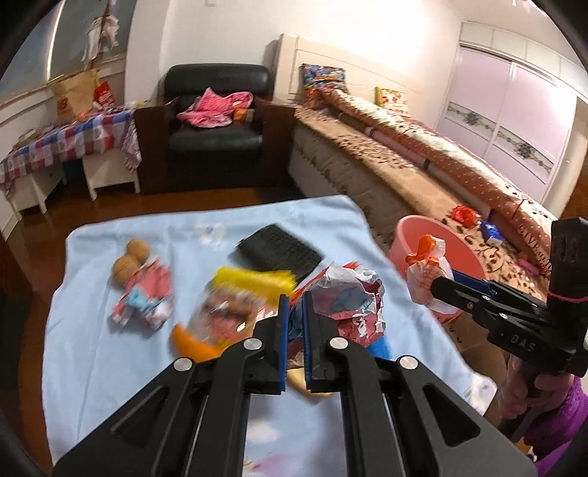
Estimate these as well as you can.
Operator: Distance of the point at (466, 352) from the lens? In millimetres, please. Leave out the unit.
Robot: 426
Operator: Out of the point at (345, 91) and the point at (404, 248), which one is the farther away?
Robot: point at (345, 91)
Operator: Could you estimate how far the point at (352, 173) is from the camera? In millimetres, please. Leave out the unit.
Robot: 838
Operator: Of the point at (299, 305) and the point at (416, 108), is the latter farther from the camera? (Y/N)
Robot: Y
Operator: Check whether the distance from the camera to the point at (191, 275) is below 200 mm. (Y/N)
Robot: N
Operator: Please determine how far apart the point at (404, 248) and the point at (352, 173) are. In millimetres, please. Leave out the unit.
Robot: 580
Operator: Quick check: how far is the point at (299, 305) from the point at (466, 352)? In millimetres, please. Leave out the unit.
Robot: 616
